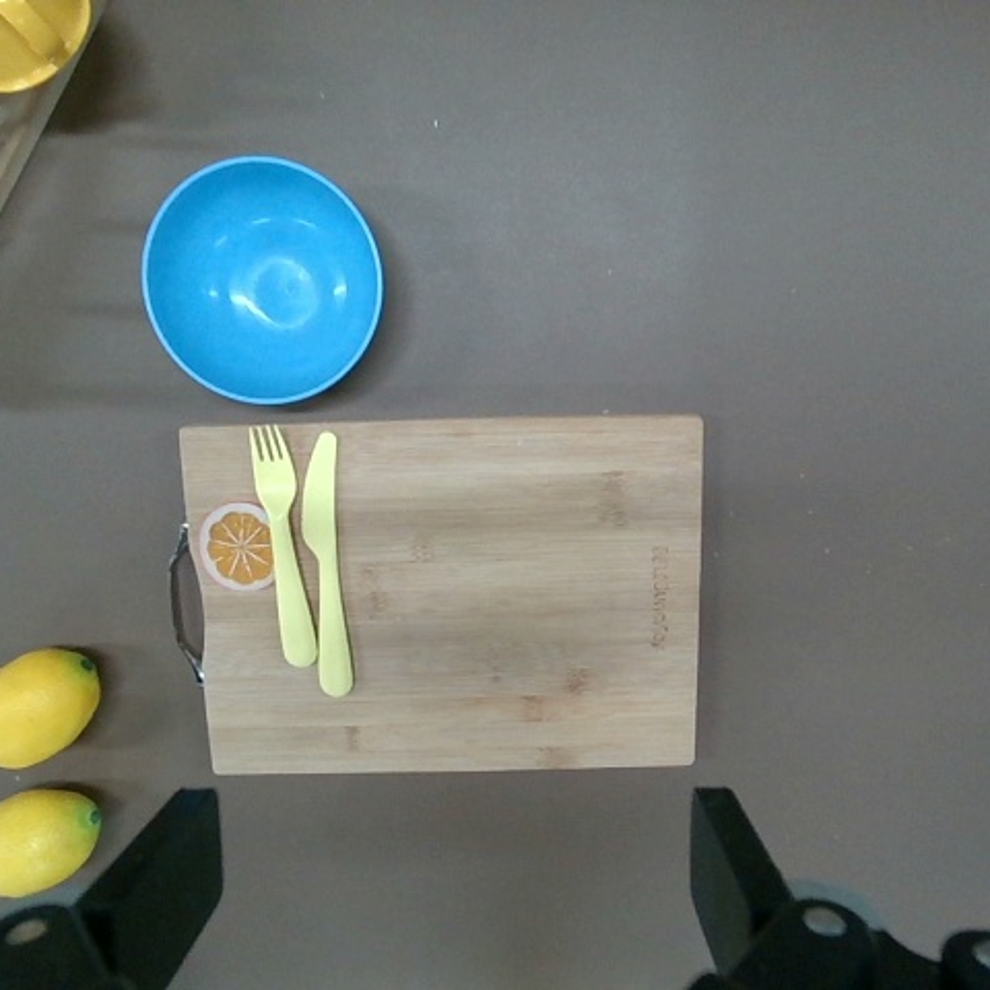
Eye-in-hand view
Q: Which horizontal and vertical shift centers the end effector on the cutting board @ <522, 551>?
A: 0.8 inches to the right / 0.0 inches up
Q: Relative to where the hand is now, is the orange @ <234, 535> left or right?
A: Left
Q: How far should the end effector advance along its axis to be level with the orange @ <234, 535>?
A: 13.7 inches
Q: Which direction, up or down in its own view, must the hand go to point right at the orange @ <234, 535>?
A: Up
Q: depth of the cutting board
A: 20.3 inches
